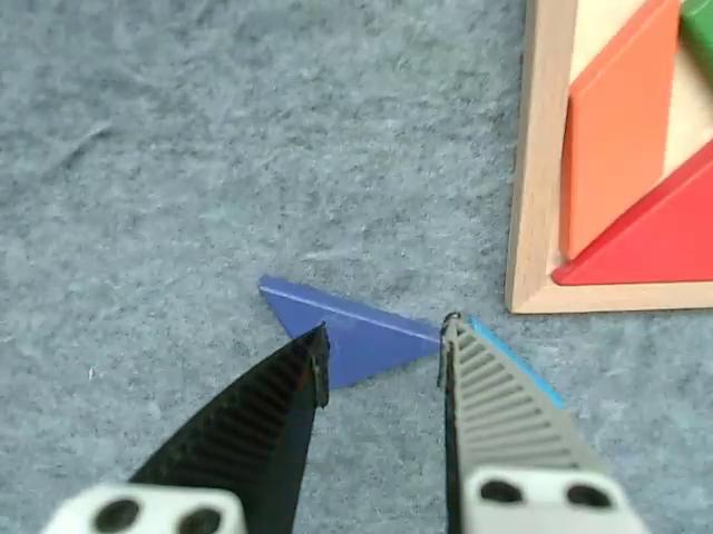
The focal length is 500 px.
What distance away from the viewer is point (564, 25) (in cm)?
12.8

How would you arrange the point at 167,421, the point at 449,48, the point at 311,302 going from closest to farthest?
the point at 449,48 < the point at 311,302 < the point at 167,421

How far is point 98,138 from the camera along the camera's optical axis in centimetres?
14.8

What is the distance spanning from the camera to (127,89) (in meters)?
0.142

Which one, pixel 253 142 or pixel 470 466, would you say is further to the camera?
pixel 253 142

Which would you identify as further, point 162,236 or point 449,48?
point 162,236

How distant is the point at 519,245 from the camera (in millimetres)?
151

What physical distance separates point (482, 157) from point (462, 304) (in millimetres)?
49

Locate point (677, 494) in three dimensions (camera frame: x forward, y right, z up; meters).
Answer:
(0.204, 0.131, -0.092)

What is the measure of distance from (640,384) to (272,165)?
150 millimetres

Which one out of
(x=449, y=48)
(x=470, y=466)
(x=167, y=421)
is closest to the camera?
(x=470, y=466)

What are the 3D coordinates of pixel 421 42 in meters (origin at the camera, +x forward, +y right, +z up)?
(0.136, 0.018, 0.061)

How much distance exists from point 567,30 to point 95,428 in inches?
8.15

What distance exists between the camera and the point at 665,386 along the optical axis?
18.2cm

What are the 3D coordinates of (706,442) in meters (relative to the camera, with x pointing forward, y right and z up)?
(0.192, 0.135, -0.067)

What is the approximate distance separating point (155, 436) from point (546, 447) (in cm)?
15.9

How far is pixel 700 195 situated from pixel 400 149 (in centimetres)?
8.6

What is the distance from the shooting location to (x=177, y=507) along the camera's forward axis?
7.1cm

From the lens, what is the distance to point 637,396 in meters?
0.184

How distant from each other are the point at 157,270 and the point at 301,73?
3.08 inches

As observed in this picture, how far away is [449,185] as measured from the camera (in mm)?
152

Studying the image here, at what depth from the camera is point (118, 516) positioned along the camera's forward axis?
0.072 m

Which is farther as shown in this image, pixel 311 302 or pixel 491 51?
pixel 311 302
